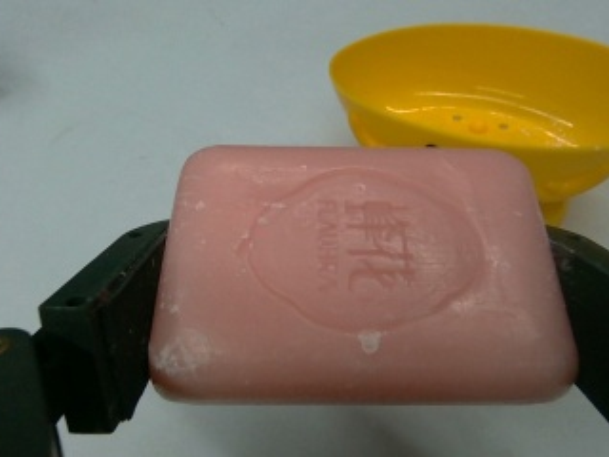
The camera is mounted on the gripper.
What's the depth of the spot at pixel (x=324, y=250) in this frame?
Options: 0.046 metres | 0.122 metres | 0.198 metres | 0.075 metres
0.075 metres
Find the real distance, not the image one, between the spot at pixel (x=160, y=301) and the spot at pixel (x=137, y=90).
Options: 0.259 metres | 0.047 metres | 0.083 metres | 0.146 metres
0.259 metres
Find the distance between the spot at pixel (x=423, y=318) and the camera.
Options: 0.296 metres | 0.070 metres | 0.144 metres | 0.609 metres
0.070 metres
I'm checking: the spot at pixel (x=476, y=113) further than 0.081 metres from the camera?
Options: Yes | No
Yes
